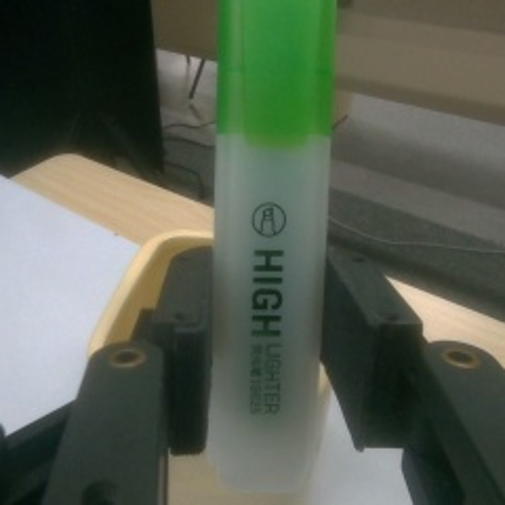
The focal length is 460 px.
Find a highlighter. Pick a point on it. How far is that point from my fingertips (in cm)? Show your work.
Where the fingertips would meet: pixel (260, 278), depth ≈ 11.2 cm
Highlighter: pixel (276, 32), depth ≈ 8.2 cm
Ahead = object depth - fingertip depth = 8.2 - 11.2 = -3.0 cm
Right of the fingertips ≈ 0.1 cm
Down from the fingertips ≈ -4.6 cm
Total distance = √(ahead² + right² + down²) = √((-3.0)² + 0.1² + (-4.6)²) = 5.5 cm
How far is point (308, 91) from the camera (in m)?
0.084
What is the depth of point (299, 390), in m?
0.094
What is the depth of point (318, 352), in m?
0.095
